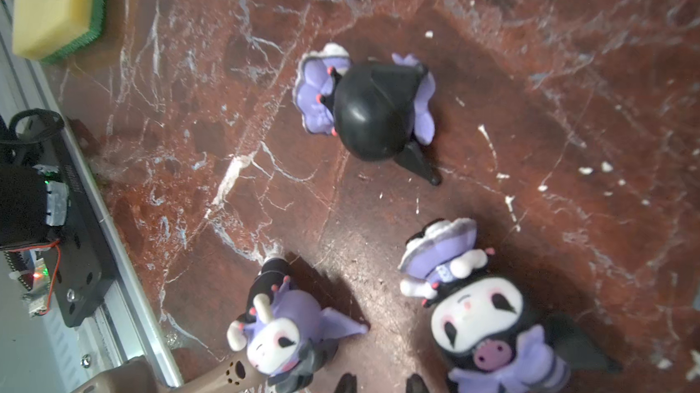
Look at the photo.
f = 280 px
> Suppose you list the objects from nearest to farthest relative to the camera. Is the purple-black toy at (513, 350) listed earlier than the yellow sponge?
yes
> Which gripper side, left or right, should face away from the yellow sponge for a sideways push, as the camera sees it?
right
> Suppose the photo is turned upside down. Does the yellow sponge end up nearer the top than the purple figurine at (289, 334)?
no
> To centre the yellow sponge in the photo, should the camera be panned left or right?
left
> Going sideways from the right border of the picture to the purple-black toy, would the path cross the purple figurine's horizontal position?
no
